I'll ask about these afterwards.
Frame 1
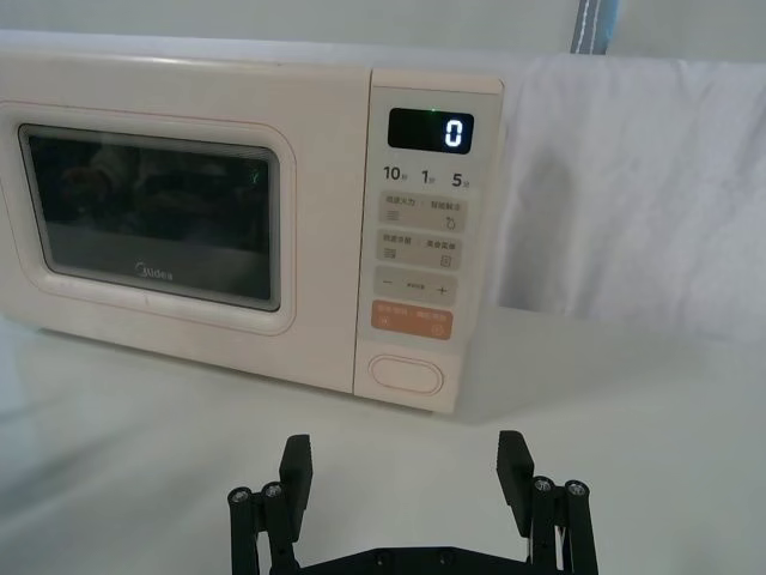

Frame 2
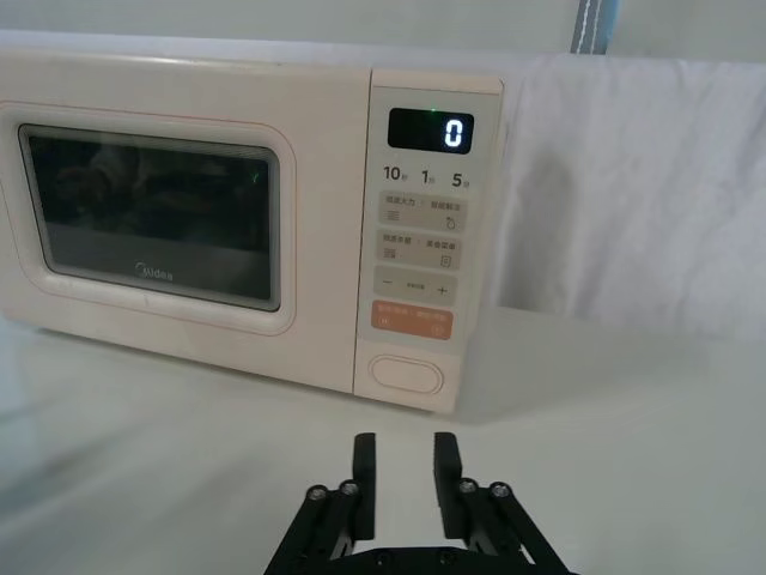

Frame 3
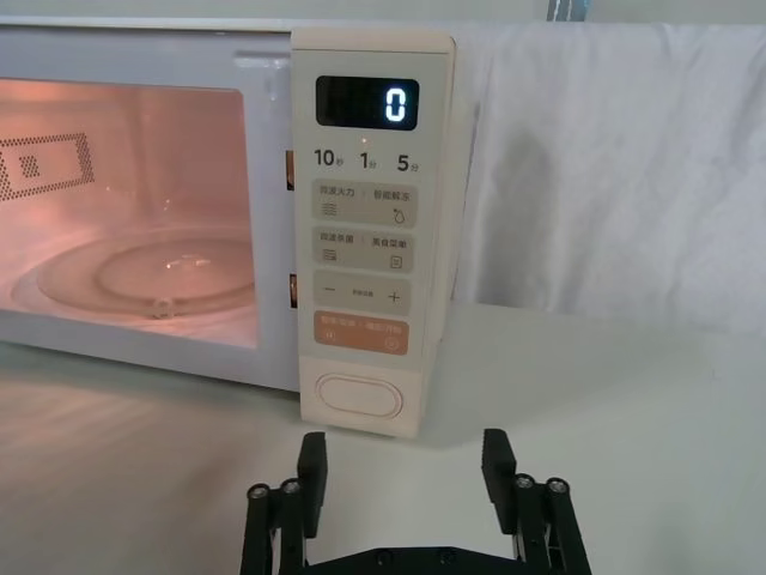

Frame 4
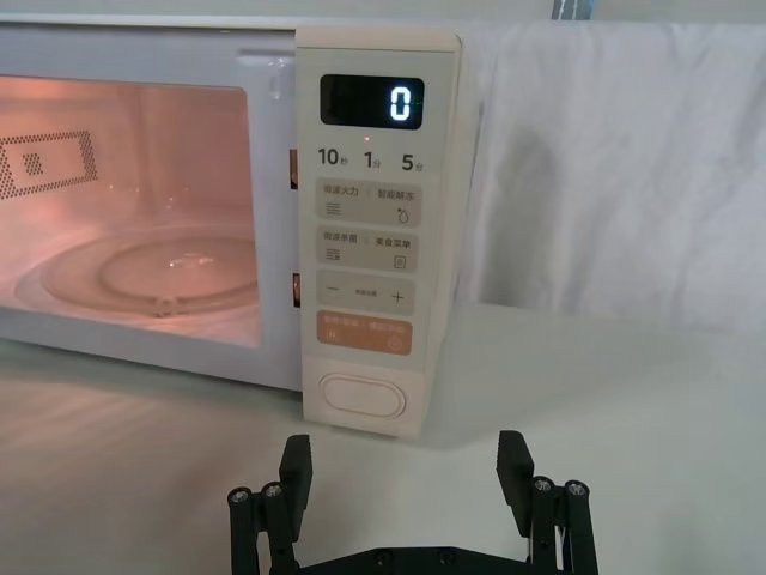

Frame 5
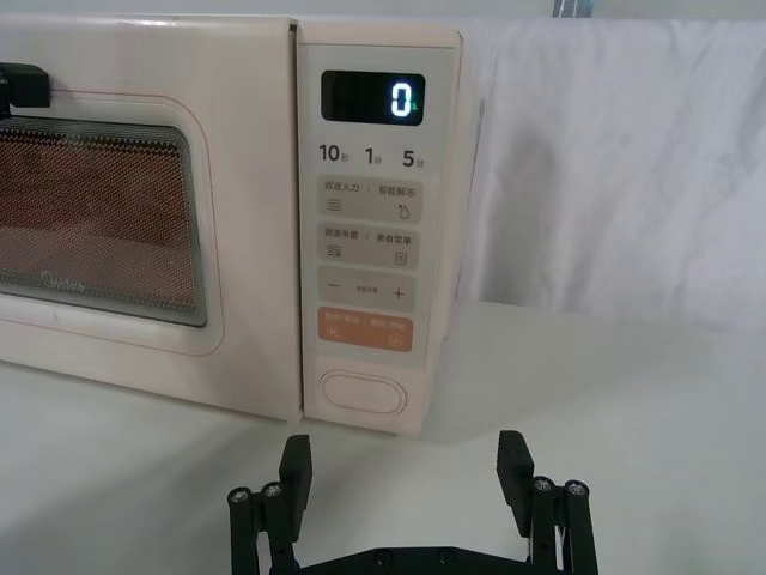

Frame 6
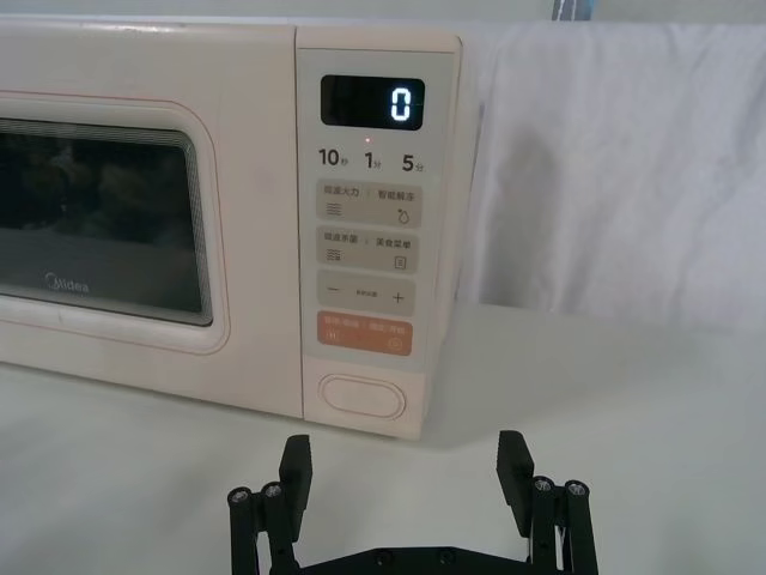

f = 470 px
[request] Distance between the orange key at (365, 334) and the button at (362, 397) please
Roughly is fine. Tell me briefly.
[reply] Just about 5 cm.
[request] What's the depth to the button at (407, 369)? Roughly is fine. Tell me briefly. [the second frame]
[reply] The camera is 36 cm from the button at (407, 369).
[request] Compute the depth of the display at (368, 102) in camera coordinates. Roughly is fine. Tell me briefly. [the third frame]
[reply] Approximately 23 cm.
